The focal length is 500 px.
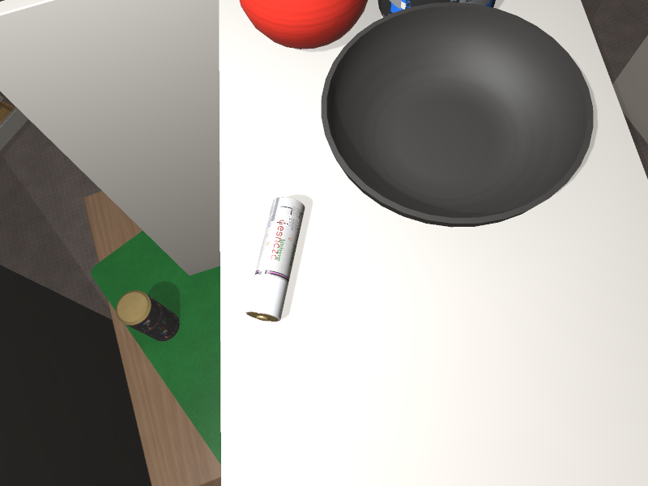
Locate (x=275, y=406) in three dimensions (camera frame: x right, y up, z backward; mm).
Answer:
(-24, -81, -247)

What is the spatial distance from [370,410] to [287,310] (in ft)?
0.217

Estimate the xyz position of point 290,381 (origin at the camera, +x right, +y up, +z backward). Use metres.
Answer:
(-0.017, -0.070, -0.251)

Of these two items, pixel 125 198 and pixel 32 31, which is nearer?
pixel 32 31

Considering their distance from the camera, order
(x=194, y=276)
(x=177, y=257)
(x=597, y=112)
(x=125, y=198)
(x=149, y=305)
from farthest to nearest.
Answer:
(x=194, y=276) > (x=177, y=257) > (x=149, y=305) > (x=125, y=198) > (x=597, y=112)

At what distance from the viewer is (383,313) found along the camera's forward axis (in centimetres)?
26.0

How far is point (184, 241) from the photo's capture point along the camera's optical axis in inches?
30.08

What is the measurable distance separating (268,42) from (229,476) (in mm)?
265

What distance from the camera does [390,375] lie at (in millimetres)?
249

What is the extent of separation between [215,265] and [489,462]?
2.315 feet

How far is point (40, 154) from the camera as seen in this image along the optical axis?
1.881 meters

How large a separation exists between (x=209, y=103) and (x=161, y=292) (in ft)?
1.538

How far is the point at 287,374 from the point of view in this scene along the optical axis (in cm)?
25.2

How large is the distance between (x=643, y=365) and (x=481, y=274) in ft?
0.285

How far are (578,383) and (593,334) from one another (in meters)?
0.026

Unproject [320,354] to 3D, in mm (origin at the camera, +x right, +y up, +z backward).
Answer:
(-2, -57, -255)

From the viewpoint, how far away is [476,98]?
11.88 inches

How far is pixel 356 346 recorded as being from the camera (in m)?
0.255

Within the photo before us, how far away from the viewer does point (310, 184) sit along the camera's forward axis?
0.958ft

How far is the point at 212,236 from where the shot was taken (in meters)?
0.776

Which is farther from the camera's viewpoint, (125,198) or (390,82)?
(125,198)

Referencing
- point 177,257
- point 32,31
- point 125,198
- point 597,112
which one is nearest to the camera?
point 597,112

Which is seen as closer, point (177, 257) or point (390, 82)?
point (390, 82)
